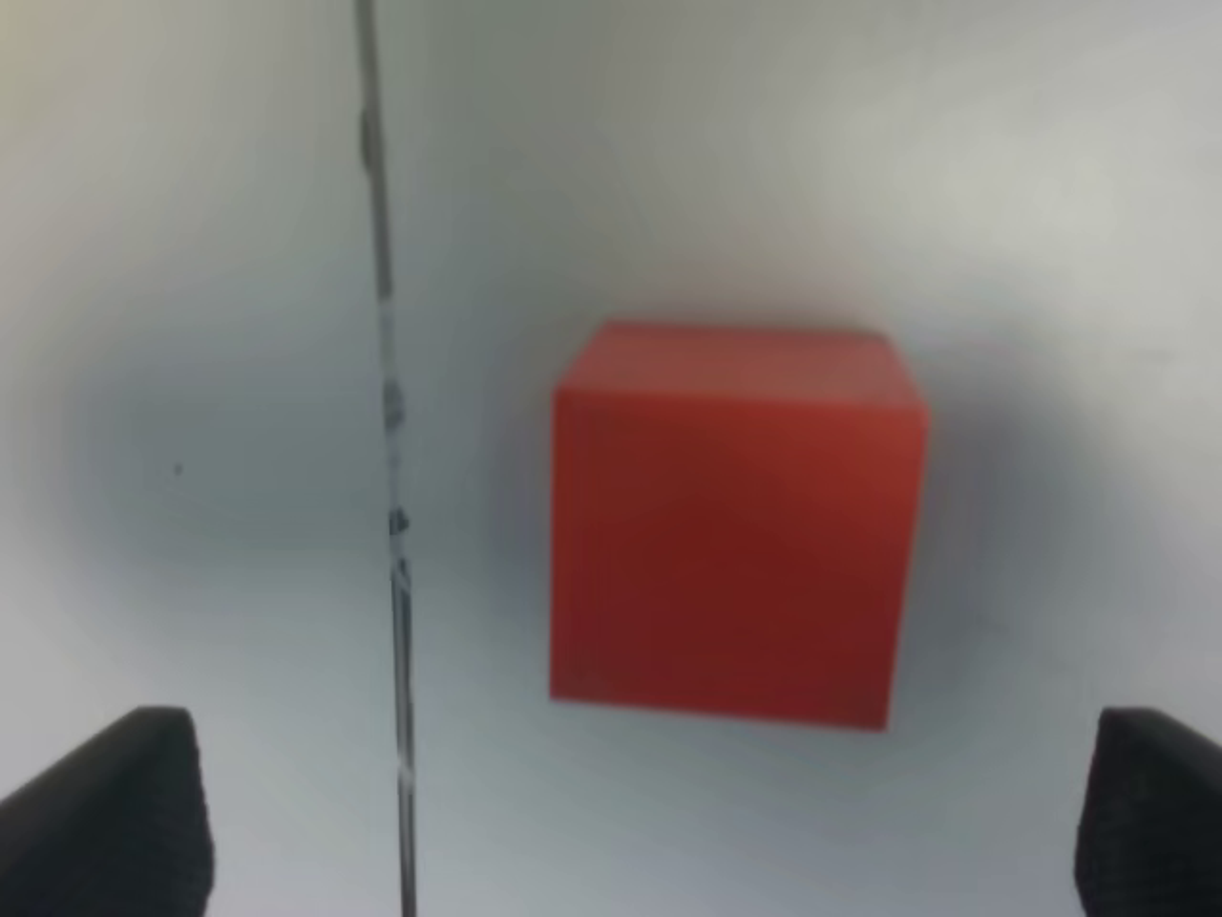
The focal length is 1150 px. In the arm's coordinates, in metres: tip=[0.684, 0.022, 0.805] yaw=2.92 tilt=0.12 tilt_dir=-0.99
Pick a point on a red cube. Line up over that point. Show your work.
Red cube: pixel (736, 526)
Spot straight below the gripper: (658, 698)
Gap right in the image ≈ 0.009 m
Gap up in the image ≈ 0.021 m
Image right, in the arm's axes = (cos(yaw), sin(yaw)) = (cos(2.92), sin(2.92)) = (-0.976, 0.220)
Image up, in the arm's axes = (-sin(yaw), cos(yaw)) = (-0.220, -0.976)
Move = gap right × image right + gap up × image up = 0.009 × (-0.976, 0.220) + 0.021 × (-0.220, -0.976) = (-0.013, -0.019) m
Target = tip + move = (0.684, 0.022) + (-0.013, -0.019) = (0.671, 0.003) m
Length of the move = √((-0.013)² + (-0.019)²) = 0.023 m
Already lined up (within 0.02 m)? 0.023 ≥ 0.02, so no
